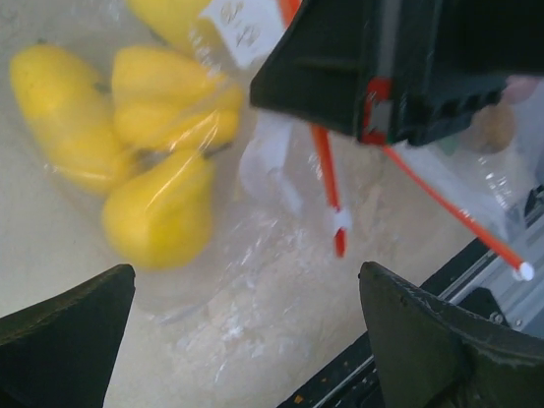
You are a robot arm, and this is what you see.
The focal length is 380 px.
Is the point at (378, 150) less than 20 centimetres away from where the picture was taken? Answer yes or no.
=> No
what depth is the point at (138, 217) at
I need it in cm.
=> 25.1
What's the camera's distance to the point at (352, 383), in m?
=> 0.380
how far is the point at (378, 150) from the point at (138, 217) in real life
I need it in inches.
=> 10.3
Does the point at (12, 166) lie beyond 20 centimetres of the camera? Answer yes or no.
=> Yes
